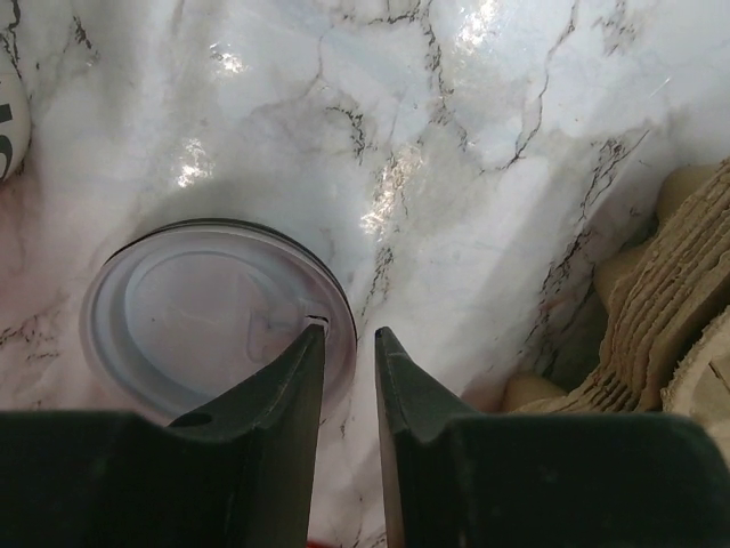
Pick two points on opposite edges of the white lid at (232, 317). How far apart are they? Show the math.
True size ≈ 9.7 cm
Edges: (80, 321), (350, 315)
Apparent size = √((350 - 80)² + (321 - 315)²) = 270 px
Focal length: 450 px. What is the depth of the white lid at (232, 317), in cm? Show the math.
Depth = focal length · true size / apparent size = 450 · 9.7 / 270 = 16.2 cm
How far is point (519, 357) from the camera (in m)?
0.209
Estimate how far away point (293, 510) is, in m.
0.085
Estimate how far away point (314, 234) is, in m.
0.166
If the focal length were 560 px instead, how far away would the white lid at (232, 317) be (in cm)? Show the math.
Depth = focal length · true size / apparent size = 560 · 9.7 / 270 = 20.1 cm
